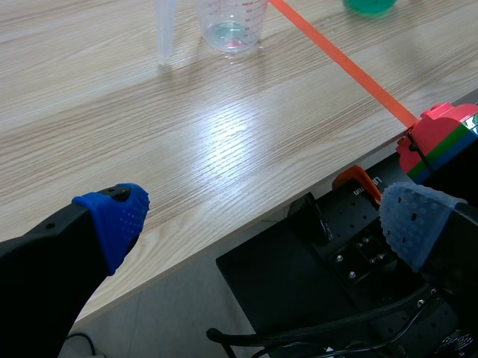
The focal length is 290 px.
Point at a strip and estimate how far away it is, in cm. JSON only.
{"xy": [366, 81], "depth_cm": 34.6}
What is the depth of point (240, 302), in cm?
45.3
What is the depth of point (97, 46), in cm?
35.0
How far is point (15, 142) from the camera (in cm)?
28.0
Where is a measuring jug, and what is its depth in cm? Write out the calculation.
Pixel: (229, 22)
Endpoints: (200, 26), (261, 26)
Apparent size = 261 − 200 = 61 px
True size ≈ 7.1 cm
Distance = focal length × true size ÷ apparent size = 290 × 7.1 ÷ 61 = 33.8 cm
